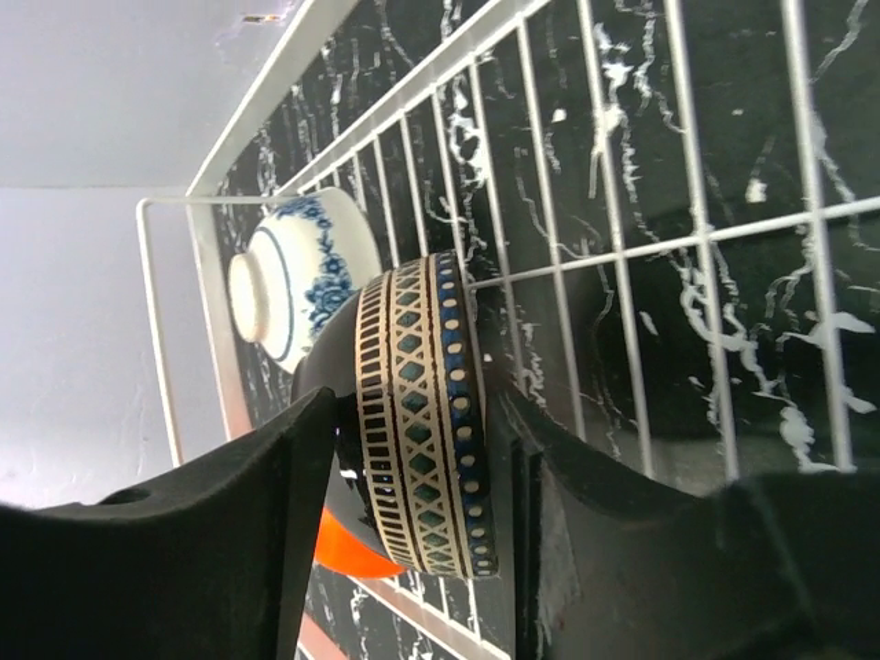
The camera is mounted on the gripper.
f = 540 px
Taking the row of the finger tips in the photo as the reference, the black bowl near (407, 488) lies below it.
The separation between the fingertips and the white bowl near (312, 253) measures 0.145 m.
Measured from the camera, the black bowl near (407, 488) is 0.140 m away.
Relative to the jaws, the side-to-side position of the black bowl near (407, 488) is 0.001 m left.
